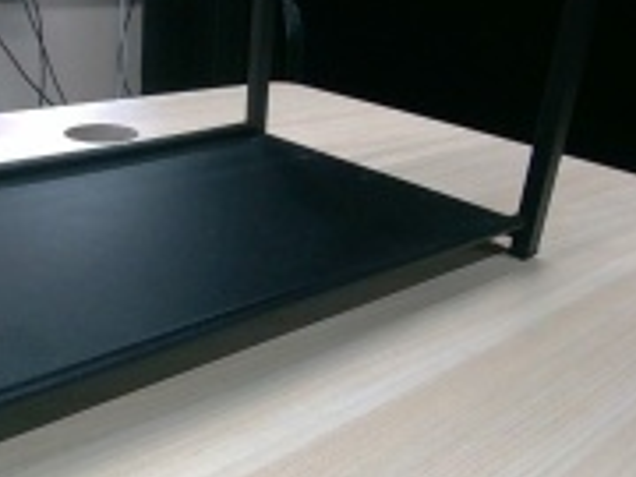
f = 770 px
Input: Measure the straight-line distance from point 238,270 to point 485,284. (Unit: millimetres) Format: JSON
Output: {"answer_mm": 118}
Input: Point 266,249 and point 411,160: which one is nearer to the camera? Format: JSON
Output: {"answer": "point 266,249"}
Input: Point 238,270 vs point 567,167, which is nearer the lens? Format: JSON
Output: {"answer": "point 238,270"}
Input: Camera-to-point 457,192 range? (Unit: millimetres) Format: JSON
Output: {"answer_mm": 451}
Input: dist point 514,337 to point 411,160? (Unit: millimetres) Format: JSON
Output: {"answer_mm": 212}
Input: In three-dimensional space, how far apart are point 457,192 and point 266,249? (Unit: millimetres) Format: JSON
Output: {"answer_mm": 151}
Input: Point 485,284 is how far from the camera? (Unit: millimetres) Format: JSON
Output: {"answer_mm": 361}
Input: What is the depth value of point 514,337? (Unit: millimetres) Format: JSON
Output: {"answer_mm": 314}
